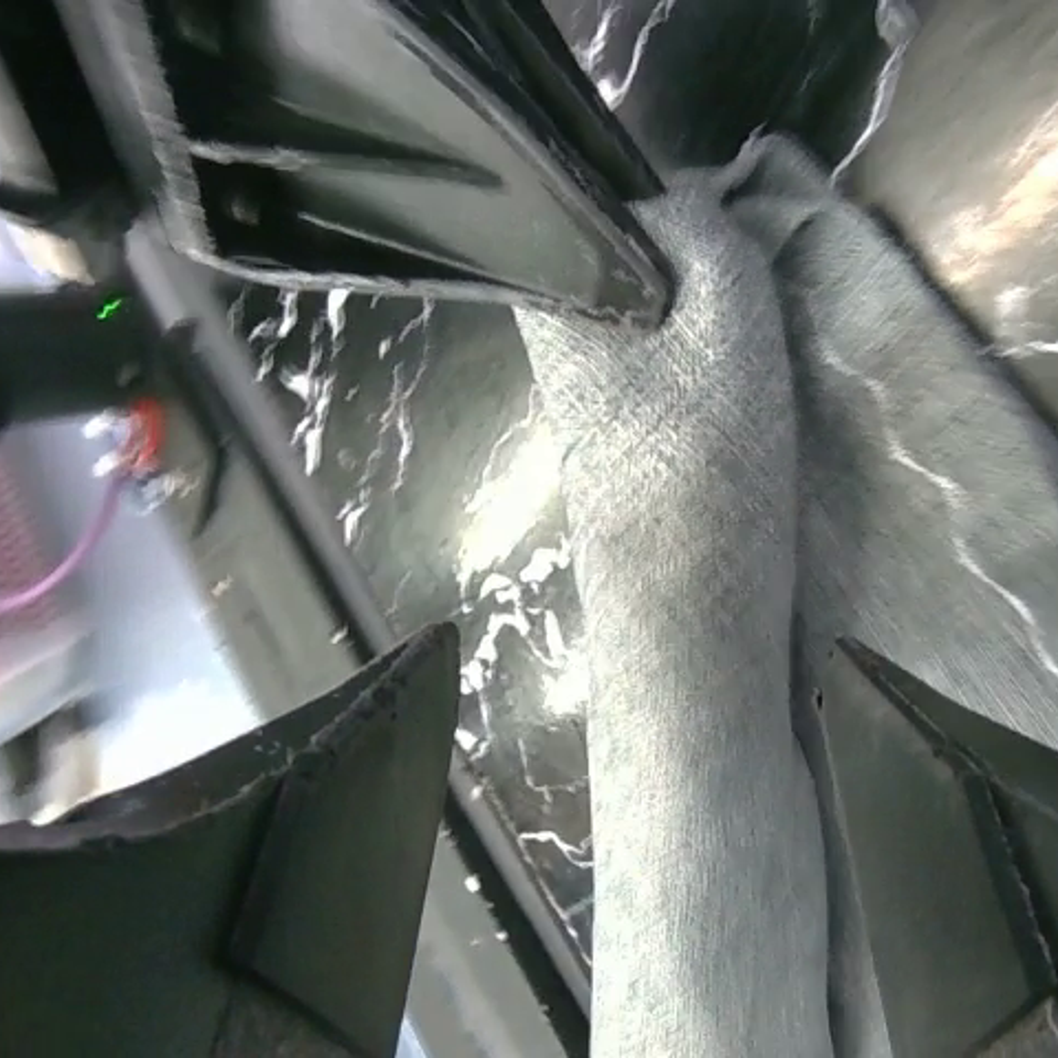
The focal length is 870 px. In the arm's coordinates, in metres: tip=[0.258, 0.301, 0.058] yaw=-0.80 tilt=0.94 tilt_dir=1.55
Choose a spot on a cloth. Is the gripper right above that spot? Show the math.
Cloth: at (801, 463)
Going straight down, the gripper lands at: (692, 626)
Gap right in the picture ≈ 0.000 m
Gap up in the picture ≈ 0.026 m
Picture right, in the arm's axes = (cos(yaw), sin(yaw)) = (cos(-0.80), sin(-0.80)) = (0.697, -0.717)
Picture up, in the arm's axes = (-sin(yaw), cos(yaw)) = (0.717, 0.697)
Move = gap right × picture right + gap up × picture up = 0.000 × (0.697, -0.717) + 0.026 × (0.717, 0.697) = (0.019, 0.018) m
Goal = tip + move = (0.258, 0.301) + (0.019, 0.018) = (0.277, 0.319) m
Length of the move = √(0.019² + 0.018²) = 0.026 m
Lined up (within 0.02 m)? 0.026 ≥ 0.02, so no
